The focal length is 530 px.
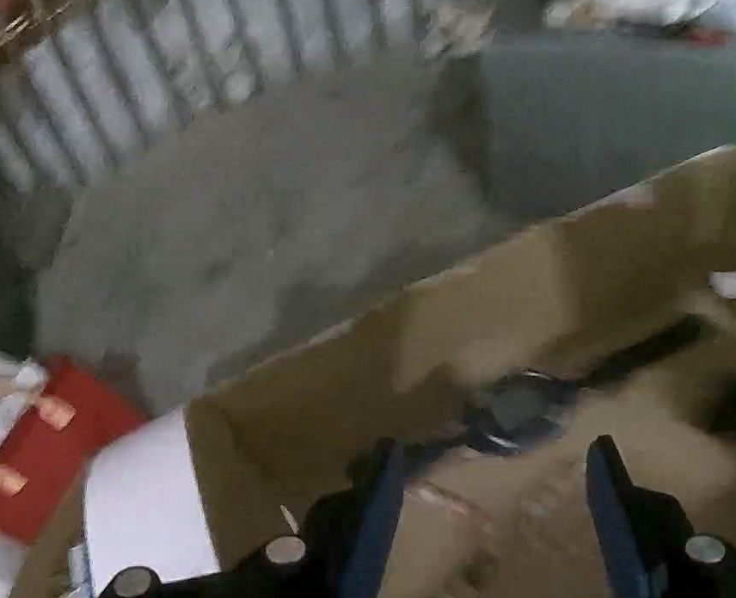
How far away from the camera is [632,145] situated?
80.1cm

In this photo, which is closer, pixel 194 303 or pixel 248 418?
pixel 248 418

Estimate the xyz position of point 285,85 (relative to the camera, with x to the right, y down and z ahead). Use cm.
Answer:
(-30.9, -71.9, 169.6)

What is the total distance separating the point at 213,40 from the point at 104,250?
736 mm

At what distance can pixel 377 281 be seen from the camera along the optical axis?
1039 mm

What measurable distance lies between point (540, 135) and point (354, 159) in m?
0.570

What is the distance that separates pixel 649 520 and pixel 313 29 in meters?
1.809

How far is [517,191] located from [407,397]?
76.6 cm

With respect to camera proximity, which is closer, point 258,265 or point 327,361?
point 327,361

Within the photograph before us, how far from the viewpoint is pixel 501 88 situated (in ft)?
2.622

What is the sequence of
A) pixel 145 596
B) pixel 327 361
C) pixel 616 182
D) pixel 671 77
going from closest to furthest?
1. pixel 145 596
2. pixel 327 361
3. pixel 671 77
4. pixel 616 182

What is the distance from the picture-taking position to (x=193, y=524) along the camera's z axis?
0.311m

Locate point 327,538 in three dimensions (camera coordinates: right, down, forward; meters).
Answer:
(-0.009, 0.041, 0.086)

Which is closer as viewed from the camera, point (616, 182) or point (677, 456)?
point (677, 456)

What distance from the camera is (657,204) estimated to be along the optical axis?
0.831 feet

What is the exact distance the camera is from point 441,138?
1287 mm

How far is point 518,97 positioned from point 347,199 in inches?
20.22

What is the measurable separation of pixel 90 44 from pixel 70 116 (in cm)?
25.4

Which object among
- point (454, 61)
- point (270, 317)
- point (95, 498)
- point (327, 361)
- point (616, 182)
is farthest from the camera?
point (454, 61)

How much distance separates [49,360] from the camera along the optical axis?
45.68 inches

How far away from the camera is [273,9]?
151.8cm

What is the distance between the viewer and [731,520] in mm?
214

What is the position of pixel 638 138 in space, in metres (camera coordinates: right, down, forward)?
(0.447, -0.284, 0.786)
